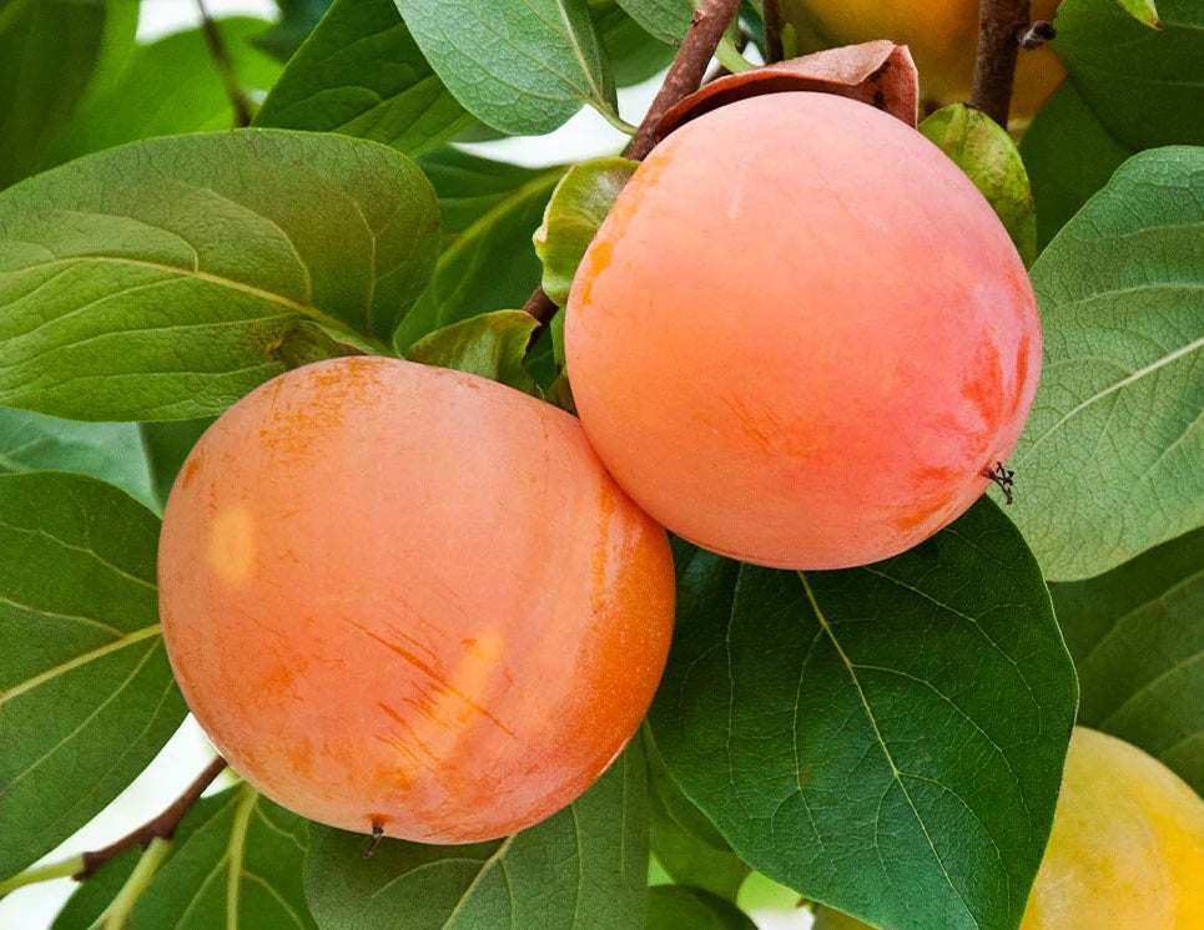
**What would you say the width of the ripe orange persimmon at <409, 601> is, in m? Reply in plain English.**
Measured across, the ripe orange persimmon at <409, 601> comes to 0.074 m.

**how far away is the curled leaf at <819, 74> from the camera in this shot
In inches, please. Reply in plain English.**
From the lens, the curled leaf at <819, 74> is about 12.7 in away.

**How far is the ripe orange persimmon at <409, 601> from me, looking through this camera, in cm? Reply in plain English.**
Relative to the camera, the ripe orange persimmon at <409, 601> sits at a depth of 30.2 cm.

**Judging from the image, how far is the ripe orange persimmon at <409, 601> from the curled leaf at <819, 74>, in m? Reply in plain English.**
The ripe orange persimmon at <409, 601> and the curled leaf at <819, 74> sit about 0.098 m from each other.

